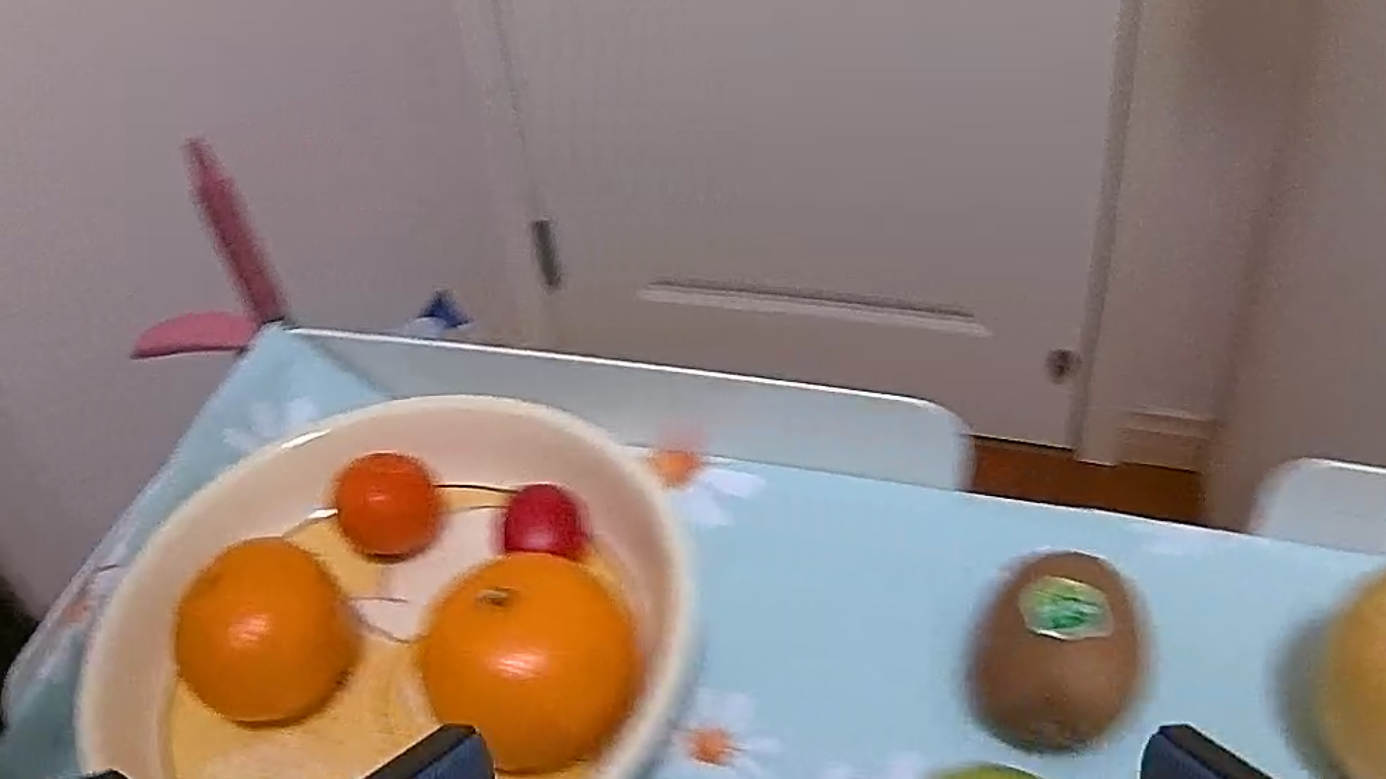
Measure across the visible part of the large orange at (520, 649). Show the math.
Real span ≈ 5.9 cm
Opposite edges: (448, 589), (615, 729)
Span in the image = √((615 − 448)² + (729 − 589)²) = 218 px
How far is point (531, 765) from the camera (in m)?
0.263
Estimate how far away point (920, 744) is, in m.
0.292
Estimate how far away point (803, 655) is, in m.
0.317
